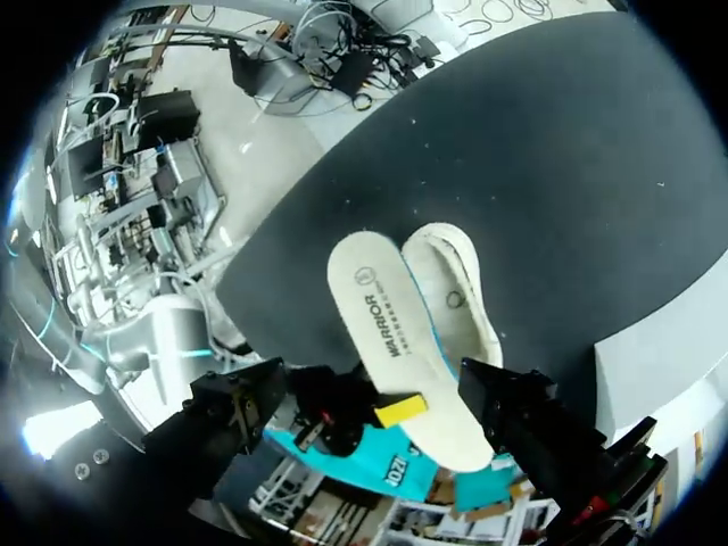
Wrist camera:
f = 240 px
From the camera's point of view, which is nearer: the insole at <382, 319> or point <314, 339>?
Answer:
The insole at <382, 319>.
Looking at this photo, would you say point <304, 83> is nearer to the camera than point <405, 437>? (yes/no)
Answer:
No.
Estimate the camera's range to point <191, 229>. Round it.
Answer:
180 centimetres.
